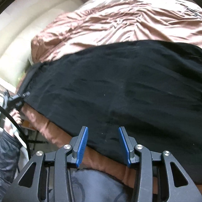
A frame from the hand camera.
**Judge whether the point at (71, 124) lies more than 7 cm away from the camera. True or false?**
True.

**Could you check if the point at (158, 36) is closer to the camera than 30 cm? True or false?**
True.

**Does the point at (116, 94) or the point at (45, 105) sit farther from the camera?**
The point at (45, 105).

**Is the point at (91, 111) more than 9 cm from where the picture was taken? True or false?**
True.

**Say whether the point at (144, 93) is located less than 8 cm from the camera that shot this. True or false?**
False.

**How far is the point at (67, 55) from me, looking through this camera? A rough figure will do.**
30 cm.

